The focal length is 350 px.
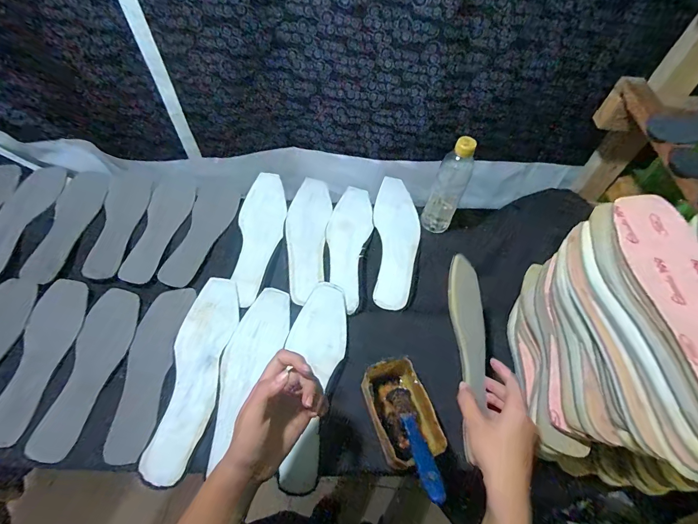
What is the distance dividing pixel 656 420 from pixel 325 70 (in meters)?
0.70

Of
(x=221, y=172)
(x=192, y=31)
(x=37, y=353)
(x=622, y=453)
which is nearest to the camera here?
(x=622, y=453)

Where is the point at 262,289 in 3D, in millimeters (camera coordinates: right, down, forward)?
(-146, 46, 588)

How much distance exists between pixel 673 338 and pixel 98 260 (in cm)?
77.3

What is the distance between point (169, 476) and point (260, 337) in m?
0.20

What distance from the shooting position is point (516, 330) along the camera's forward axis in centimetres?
51.7

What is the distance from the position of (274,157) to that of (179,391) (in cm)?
52.8

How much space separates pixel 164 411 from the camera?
1.546 ft

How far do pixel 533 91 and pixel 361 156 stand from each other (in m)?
0.37

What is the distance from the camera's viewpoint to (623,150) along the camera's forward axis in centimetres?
71.3

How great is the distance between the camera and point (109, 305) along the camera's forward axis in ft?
1.83

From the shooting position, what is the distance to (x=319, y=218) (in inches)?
26.06

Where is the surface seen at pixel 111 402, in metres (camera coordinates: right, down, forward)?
(-0.334, 0.197, 0.489)

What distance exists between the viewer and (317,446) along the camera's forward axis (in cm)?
45.1

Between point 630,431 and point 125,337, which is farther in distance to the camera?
point 125,337

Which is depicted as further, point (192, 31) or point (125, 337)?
point (192, 31)

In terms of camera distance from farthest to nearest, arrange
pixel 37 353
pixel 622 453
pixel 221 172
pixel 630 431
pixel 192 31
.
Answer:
1. pixel 221 172
2. pixel 192 31
3. pixel 37 353
4. pixel 622 453
5. pixel 630 431

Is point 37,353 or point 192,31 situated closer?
point 37,353

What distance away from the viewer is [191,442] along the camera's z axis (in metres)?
0.46

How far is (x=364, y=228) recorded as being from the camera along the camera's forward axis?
2.151 feet

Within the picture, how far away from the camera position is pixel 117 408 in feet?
1.59

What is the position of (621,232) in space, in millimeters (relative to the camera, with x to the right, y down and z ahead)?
(267, -29, 339)

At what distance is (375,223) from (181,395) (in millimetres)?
424
